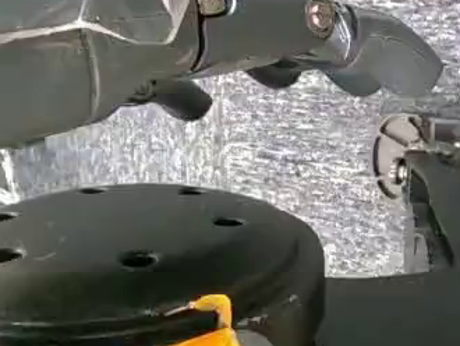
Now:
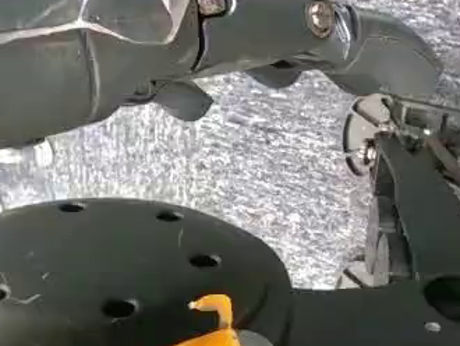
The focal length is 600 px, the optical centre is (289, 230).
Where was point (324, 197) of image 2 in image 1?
[358, 224]
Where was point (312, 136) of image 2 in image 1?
[342, 163]
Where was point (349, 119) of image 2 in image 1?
[377, 142]
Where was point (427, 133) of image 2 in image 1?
[458, 146]
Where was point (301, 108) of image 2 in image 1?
[329, 136]
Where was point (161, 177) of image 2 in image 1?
hidden
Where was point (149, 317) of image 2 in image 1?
[169, 267]
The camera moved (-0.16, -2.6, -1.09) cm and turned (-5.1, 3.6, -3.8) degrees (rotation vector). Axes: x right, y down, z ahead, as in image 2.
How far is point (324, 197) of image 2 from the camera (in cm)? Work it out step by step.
Match in image 1: (358, 224)
Lens distortion: small
Without the rotation = (358, 224) rotated by (5.1, -3.6, 3.8) degrees = (322, 174)
Parallax in y = 174 - 197 = -23 px
Pixels from centre = 174 - 230 = -56 px
Depth = (focal length · move down - pixels from centre · move ahead) / parallax = (600 · (-2.6) - (-56) · (-1.09)) / (-23) = (-1560 - 61.04) / (-23) = -1621.04 / (-23) = 70.5 cm
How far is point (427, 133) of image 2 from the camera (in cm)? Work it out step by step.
Match in image 1: (458, 146)
Lens distortion: small
Without the rotation = (458, 146) rotated by (5.1, -3.6, 3.8) degrees = (427, 103)
Parallax in y = 103 - 133 = -30 px
Pixels from centre = 103 - 230 = -127 px
Depth = (focal length · move down - pixels from centre · move ahead) / parallax = (600 · (-2.6) - (-127) · (-1.09)) / (-30) = (-1560 - 138.43) / (-30) = -1698.43 / (-30) = 56.6 cm
